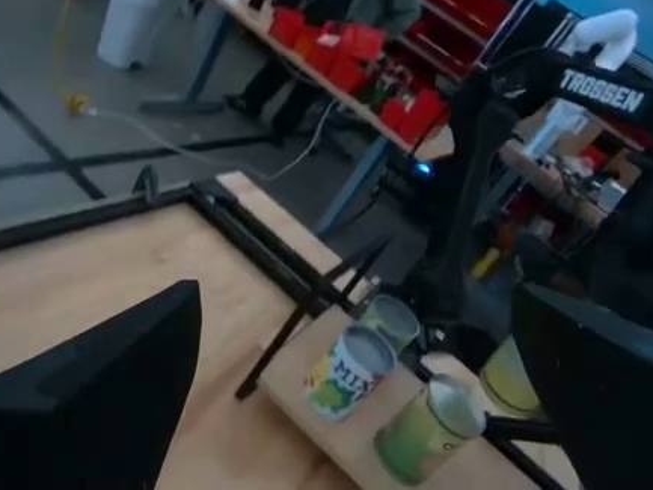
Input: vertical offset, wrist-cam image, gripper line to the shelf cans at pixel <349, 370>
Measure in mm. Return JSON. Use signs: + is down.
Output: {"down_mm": 250}
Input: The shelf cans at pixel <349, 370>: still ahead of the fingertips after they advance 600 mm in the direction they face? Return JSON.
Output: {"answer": false}
